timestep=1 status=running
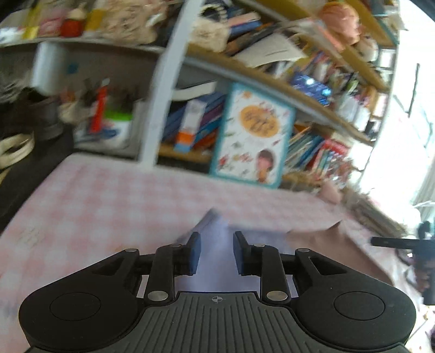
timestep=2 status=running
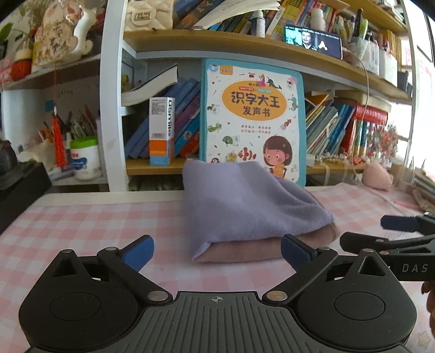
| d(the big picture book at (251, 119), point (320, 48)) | 27 cm |
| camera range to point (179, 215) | 32 cm |
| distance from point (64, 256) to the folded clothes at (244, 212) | 18 cm |
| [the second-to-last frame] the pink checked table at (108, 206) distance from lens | 30 cm |
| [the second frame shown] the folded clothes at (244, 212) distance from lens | 23 cm |
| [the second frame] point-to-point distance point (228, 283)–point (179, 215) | 16 cm |
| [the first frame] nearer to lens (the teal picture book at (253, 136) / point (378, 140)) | the teal picture book at (253, 136) |
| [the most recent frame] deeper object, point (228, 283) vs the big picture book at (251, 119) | the big picture book at (251, 119) |
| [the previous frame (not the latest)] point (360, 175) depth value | 82 cm |
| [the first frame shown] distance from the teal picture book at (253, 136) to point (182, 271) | 54 cm |
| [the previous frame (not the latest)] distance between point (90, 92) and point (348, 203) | 109 cm |
